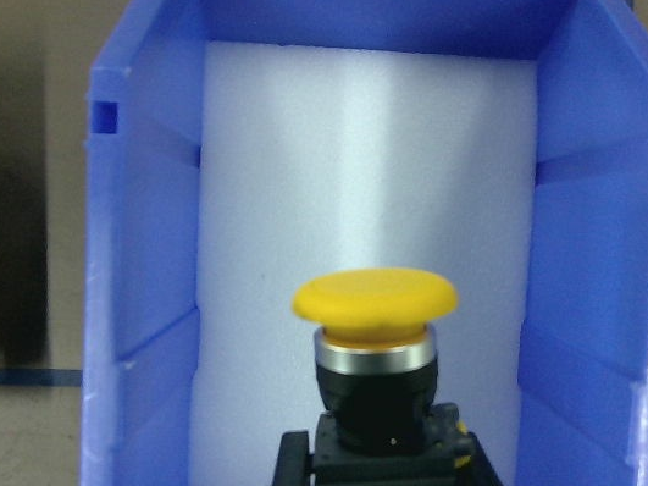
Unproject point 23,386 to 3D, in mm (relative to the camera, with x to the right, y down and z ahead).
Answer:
(-174, 83, 329)

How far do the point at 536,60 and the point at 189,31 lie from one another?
0.173 m

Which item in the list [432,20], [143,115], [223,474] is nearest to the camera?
[143,115]

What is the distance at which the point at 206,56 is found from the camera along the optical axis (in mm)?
291

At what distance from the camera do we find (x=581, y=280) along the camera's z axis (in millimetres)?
241

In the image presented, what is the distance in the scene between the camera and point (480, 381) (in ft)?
0.977

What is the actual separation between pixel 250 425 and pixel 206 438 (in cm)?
2.4

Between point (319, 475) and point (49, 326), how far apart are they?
25.0cm

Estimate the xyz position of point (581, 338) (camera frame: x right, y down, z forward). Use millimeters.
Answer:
(110, 41, 238)

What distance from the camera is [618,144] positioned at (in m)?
0.218

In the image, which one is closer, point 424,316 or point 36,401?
point 424,316

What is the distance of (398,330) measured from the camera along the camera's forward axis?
0.449 feet

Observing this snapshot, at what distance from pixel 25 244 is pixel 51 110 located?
77 mm

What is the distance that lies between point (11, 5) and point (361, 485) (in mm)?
326

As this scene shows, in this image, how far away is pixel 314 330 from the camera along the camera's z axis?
295 mm

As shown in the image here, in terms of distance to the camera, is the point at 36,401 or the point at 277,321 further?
the point at 36,401

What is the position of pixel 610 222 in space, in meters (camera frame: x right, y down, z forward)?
(0.112, -0.008, 0.220)

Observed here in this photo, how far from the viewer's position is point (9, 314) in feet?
1.075

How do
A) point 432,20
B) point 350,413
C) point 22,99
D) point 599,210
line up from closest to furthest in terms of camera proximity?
point 350,413
point 599,210
point 432,20
point 22,99

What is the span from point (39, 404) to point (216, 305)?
0.431ft

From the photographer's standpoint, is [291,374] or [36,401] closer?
[291,374]

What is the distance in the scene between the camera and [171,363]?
0.814 ft

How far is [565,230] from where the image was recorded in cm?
25.8
